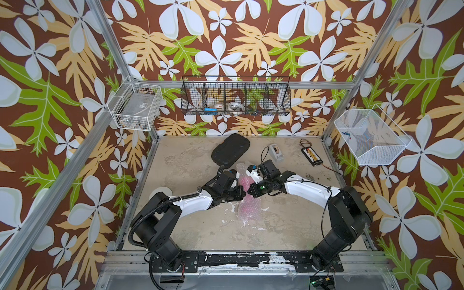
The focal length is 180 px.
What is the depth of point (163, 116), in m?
1.14
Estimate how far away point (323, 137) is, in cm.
125.3
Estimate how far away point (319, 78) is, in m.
0.95
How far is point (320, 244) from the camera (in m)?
0.63
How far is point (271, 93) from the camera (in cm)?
98.0
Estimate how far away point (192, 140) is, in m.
1.25
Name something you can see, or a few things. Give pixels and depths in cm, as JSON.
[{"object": "black hard plastic case", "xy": [226, 152], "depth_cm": 110.4}, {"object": "black battery holder with wires", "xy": [305, 145], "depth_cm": 115.2}, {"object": "black wire basket", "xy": [204, 95], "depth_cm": 98.3}, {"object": "black base mounting rail", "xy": [301, 263], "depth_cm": 75.4}]
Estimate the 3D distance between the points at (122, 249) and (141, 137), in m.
0.61
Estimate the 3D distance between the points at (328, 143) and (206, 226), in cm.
99.8
